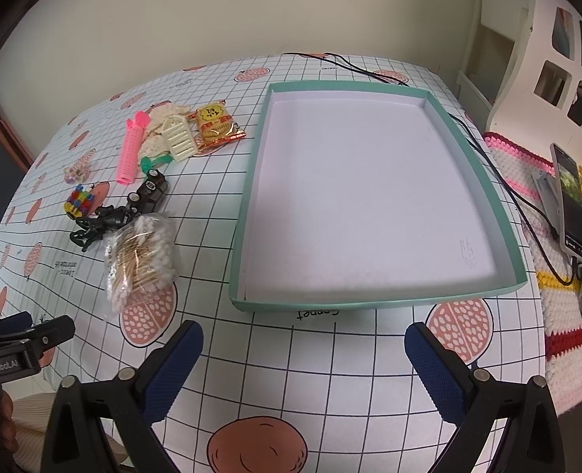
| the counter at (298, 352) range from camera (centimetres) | 15.2 |
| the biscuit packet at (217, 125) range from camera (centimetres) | 25.4 |
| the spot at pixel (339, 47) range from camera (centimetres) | 43.8 |
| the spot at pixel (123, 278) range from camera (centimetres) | 16.6 |
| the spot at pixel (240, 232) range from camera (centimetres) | 17.4 |
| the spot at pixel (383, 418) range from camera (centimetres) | 12.0 |
